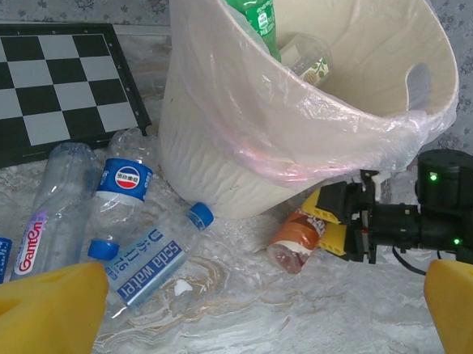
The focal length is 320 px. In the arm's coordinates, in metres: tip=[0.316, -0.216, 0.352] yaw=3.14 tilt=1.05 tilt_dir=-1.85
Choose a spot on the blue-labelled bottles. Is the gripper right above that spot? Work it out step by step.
Blue-labelled bottles: pixel (151, 257)
Going straight down, the gripper lands at: (139, 331)
Error right in the picture ~ -0.007 m (as if seen from straight overhead; perspective puts the point's pixel right of the landing spot)
Error up in the picture ~ 0.068 m
Picture right, in the arm's axes = (cos(yaw), sin(yaw)) = (cos(3.14), sin(3.14)) = (-1.000, 0.002)
Picture up, in the arm's axes = (-sin(yaw), cos(yaw)) = (-0.002, -1.000)
Move = error right * picture right + error up * picture up = -0.007 * (-1.000, 0.002) + 0.068 * (-0.002, -1.000) = (0.007, -0.068) m
New position = tip + move = (0.316, -0.216) + (0.007, -0.068) = (0.323, -0.284) m
Length of the move = sqrt(0.007**2 + (-0.068)**2) = 0.068 m
Lined up (within 0.02 m)? 0.068 >= 0.02, so no
